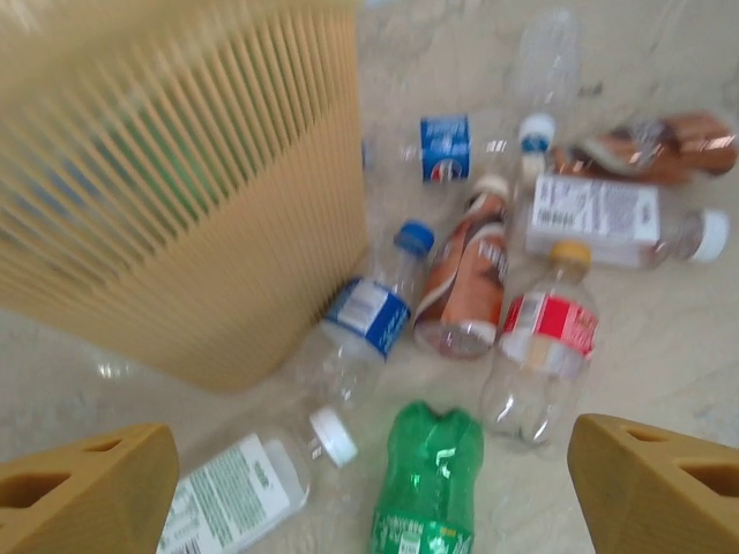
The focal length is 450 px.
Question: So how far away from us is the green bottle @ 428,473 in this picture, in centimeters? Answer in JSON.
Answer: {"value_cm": 26.9}

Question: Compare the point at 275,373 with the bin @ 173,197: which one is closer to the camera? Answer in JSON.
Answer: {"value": "bin @ 173,197"}

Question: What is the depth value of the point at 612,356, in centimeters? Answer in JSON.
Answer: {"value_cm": 34.1}

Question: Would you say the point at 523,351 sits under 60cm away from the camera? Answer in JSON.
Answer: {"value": true}

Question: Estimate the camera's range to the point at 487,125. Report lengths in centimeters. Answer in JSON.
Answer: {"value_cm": 39.3}

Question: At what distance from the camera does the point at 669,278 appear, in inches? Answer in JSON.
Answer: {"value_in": 14.4}

